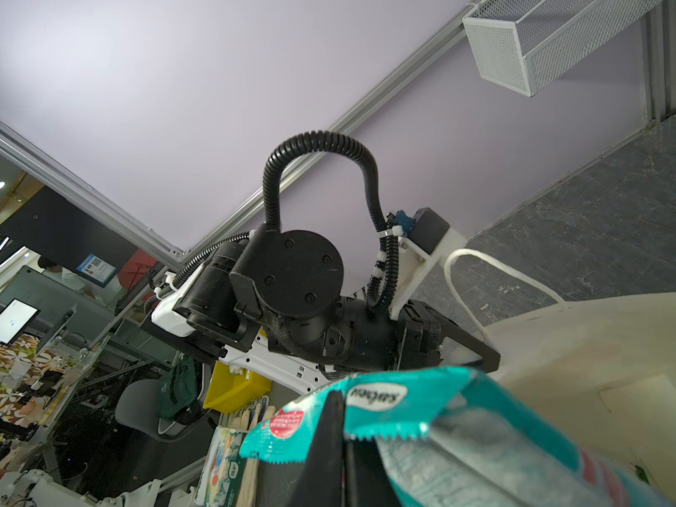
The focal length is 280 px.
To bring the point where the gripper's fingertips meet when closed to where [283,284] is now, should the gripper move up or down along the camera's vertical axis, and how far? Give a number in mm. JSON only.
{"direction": "up", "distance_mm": 29}

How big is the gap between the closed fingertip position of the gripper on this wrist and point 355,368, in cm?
16.5

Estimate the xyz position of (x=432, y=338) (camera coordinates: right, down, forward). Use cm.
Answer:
(7.2, 6.0, 21.7)

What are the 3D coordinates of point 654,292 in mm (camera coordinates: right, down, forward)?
(462, 53, 410)

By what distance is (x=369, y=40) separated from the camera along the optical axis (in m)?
0.48

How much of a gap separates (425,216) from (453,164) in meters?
0.44

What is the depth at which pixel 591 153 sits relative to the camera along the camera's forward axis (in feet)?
2.03

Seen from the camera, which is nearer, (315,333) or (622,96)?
(315,333)

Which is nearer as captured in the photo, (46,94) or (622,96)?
(46,94)

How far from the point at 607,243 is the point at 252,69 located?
26.77 inches

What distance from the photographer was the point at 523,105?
21.76 inches

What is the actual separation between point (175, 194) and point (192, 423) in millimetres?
1016

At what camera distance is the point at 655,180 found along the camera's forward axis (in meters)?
0.49

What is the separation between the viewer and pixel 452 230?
0.789ft

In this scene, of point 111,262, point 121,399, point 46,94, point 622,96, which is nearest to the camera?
point 46,94

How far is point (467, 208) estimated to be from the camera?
2.221 feet

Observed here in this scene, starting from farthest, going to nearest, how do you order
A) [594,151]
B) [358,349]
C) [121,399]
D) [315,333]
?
[121,399], [594,151], [358,349], [315,333]

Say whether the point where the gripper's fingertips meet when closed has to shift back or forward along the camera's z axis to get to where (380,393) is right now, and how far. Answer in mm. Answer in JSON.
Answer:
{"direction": "back", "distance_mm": 17}

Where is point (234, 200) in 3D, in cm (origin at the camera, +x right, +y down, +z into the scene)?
(-23.0, -11.2, 63.4)

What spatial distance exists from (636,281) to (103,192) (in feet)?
3.22

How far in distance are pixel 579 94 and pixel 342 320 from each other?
0.66m

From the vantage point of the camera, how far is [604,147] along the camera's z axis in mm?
612

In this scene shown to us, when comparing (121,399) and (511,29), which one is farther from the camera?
(121,399)

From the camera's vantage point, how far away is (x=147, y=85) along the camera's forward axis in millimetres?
496

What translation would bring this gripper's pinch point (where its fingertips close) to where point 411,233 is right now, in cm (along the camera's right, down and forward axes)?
(6.2, -6.4, 14.5)

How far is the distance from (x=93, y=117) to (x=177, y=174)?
15.6cm

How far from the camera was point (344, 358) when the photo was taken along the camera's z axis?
242 mm
